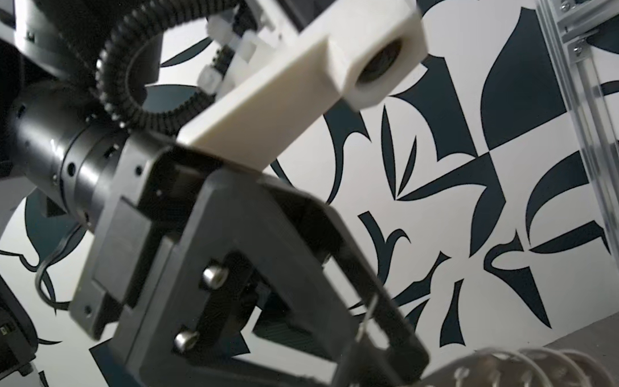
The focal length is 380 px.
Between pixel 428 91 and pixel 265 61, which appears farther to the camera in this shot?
pixel 428 91

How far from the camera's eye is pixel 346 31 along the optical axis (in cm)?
12.7

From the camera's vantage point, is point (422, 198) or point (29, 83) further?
point (422, 198)

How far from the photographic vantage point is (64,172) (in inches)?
6.38

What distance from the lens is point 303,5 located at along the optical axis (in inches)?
5.16

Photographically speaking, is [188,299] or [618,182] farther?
[618,182]

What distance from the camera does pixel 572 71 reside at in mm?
625

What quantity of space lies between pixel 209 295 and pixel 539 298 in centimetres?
70.5

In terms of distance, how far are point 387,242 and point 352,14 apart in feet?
1.810

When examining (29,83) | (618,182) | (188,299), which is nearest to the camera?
(188,299)

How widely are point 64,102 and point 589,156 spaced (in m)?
0.720

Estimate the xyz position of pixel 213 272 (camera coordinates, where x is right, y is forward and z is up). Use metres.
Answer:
(-0.029, 0.109, -0.022)

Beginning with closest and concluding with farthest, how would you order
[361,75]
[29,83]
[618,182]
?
[361,75]
[29,83]
[618,182]

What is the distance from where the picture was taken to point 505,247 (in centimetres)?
65.4

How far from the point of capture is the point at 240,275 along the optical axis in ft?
0.388

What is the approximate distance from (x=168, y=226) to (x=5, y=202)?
18.5cm

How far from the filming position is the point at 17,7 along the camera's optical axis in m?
0.159

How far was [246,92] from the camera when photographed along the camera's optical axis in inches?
5.08

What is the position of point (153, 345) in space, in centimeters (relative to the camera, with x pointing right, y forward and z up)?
(-4.8, 11.0, -4.4)

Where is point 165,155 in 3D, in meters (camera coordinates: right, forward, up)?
(-0.044, 0.116, 0.010)

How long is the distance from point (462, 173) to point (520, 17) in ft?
0.756

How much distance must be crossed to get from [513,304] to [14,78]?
718 mm

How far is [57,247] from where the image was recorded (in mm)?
627
